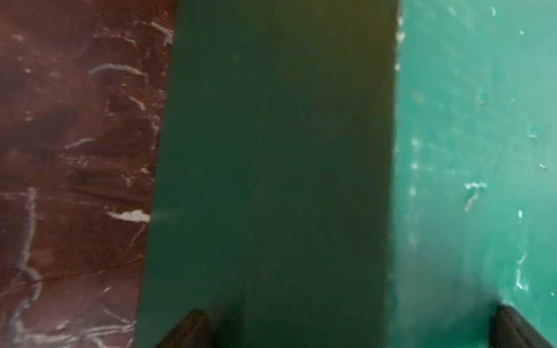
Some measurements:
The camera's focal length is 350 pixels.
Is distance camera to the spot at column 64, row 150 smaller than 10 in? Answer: yep
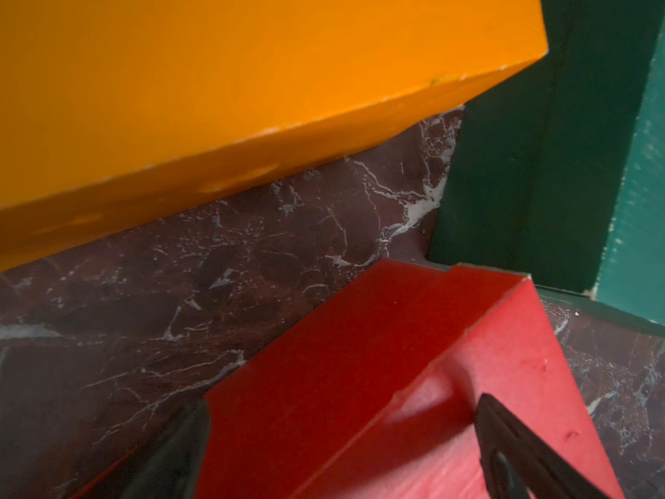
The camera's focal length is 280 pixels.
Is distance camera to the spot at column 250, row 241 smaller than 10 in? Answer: yep
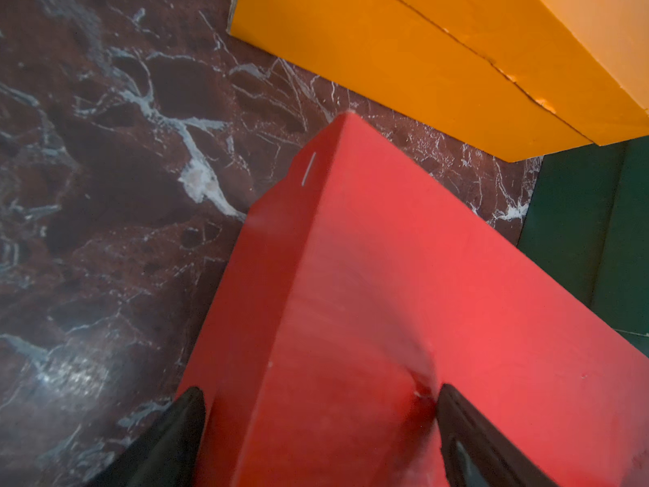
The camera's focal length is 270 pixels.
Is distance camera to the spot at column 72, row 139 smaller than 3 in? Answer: nope
